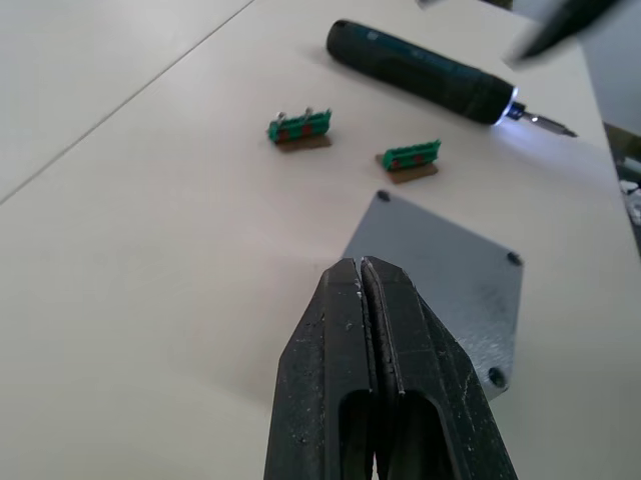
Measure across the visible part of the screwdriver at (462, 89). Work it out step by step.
True size ~ 23.7 cm
Edge pixels: (328, 37), (576, 134)
Apparent size = sqrt((576 - 328)**2 + (134 - 37)**2) = 266 px
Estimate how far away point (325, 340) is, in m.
0.065
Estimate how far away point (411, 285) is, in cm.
7.5
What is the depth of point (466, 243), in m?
0.187
